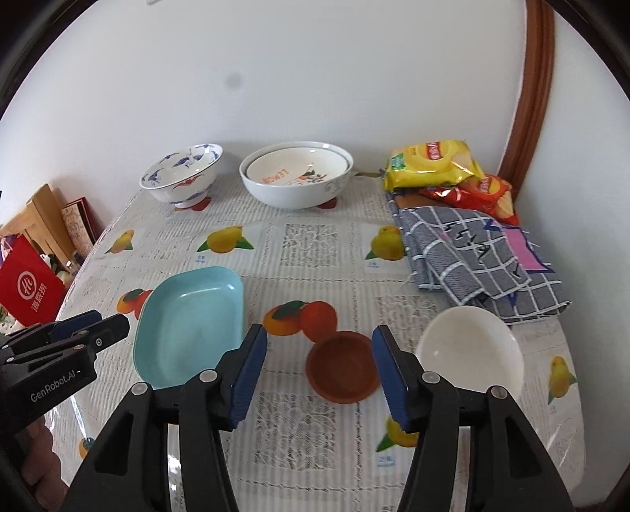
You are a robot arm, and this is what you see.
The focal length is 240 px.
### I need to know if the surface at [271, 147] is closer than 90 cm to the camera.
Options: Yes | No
Yes

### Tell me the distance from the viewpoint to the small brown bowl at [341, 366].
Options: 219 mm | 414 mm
219 mm

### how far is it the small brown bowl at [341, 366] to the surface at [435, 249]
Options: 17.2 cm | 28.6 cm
17.2 cm

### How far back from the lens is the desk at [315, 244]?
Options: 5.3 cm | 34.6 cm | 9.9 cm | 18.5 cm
34.6 cm

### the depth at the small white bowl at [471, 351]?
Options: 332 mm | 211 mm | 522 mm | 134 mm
211 mm

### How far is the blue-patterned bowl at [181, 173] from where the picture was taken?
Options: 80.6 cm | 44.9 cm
44.9 cm

